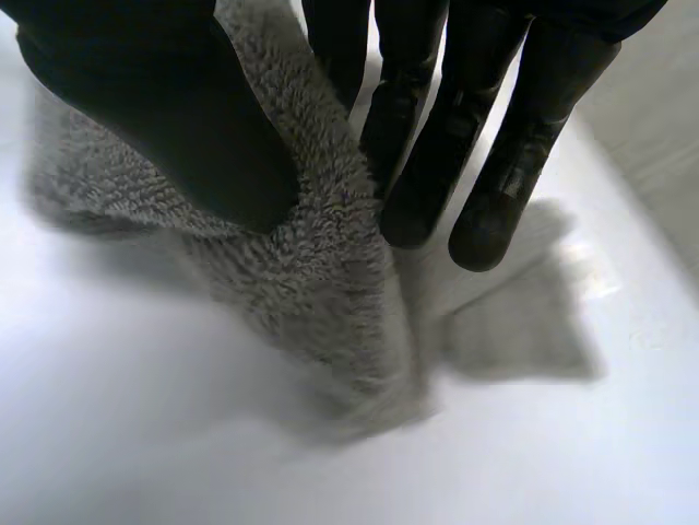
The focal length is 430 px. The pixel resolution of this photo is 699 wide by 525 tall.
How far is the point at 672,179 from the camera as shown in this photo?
1.816 feet

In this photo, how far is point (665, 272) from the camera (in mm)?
507

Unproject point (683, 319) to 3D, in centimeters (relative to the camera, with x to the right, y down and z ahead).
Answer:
(37.4, 6.8, 47.2)

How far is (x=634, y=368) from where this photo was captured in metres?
0.38

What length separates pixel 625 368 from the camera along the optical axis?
0.38 meters

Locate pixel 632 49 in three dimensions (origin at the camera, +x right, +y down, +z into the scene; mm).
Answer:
(390, -284, 579)

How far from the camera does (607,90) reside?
607 millimetres

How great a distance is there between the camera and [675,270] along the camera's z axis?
20.61 inches

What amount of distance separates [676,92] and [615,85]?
76 mm

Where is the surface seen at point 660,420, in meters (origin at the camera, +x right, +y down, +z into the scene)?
(0.274, 0.141, 0.371)

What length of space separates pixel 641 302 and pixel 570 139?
0.24 m

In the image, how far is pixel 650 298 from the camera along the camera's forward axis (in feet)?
1.50

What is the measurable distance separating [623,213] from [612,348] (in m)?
0.23

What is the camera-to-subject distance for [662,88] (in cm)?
55.5

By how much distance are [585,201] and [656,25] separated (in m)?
0.28

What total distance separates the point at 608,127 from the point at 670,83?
8.3 cm

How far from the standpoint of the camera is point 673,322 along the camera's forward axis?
459 millimetres
